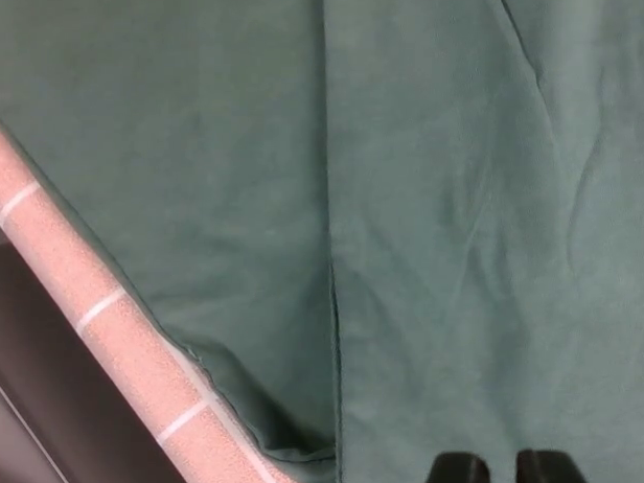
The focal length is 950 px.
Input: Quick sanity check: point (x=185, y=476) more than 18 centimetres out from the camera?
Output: yes
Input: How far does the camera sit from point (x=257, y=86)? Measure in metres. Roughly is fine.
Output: roughly 0.34 metres
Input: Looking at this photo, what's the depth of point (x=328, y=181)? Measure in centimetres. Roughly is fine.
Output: roughly 33 centimetres
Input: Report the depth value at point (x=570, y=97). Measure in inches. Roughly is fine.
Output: roughly 12 inches
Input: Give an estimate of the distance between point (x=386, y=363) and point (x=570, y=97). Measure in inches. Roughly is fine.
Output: roughly 4 inches
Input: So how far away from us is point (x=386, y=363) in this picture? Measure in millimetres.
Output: roughly 303 millimetres
